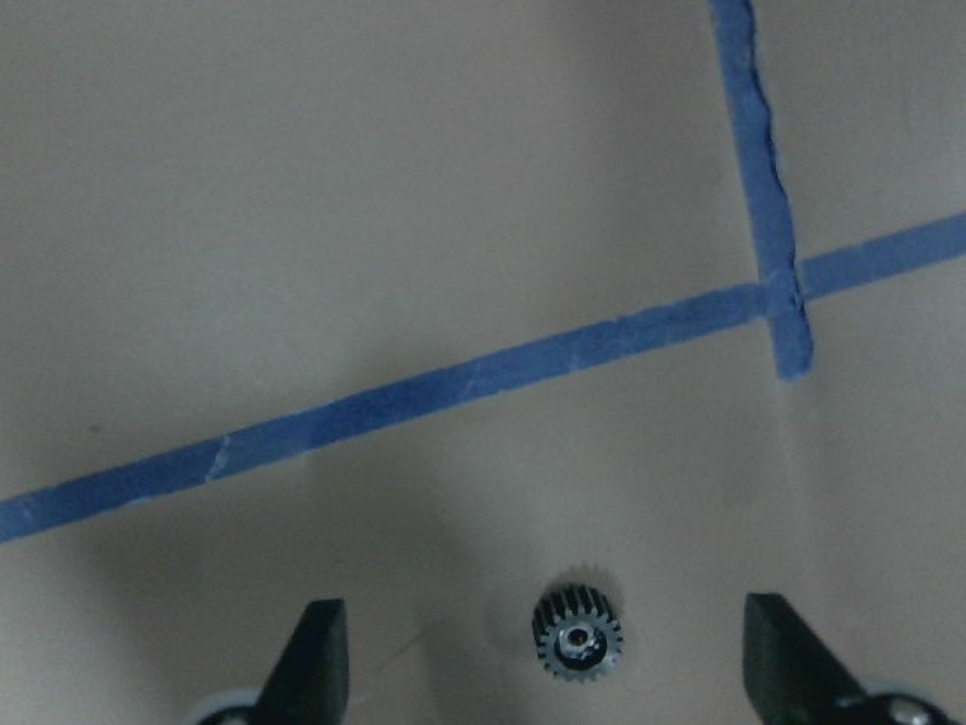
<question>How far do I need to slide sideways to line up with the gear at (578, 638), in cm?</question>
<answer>right 1.1 centimetres</answer>
